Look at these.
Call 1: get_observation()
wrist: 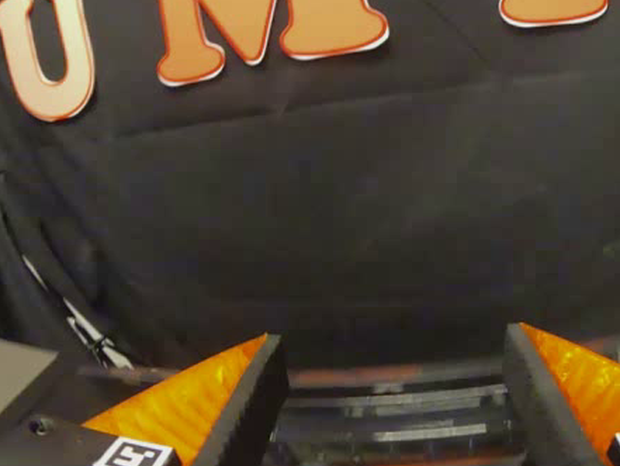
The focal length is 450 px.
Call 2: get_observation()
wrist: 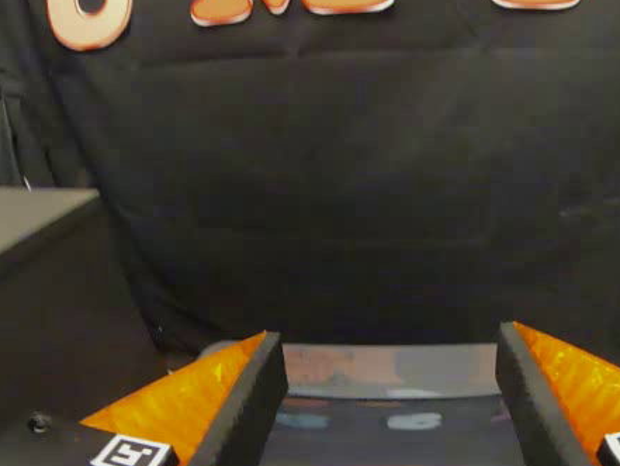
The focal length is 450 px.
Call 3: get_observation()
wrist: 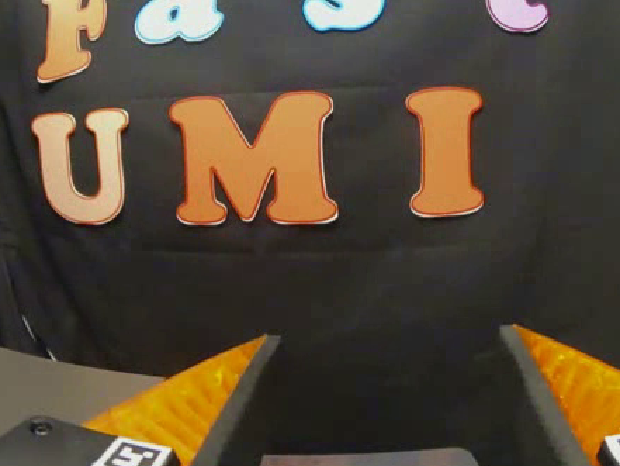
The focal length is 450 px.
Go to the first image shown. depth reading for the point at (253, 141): 0.716 m
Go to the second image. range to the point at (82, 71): 0.877 m
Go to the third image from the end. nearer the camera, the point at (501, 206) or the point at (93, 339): The point at (501, 206)
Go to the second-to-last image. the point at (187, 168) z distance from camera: 0.936 m
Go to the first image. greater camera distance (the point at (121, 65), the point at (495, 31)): The point at (121, 65)
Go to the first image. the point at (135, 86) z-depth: 0.716 m
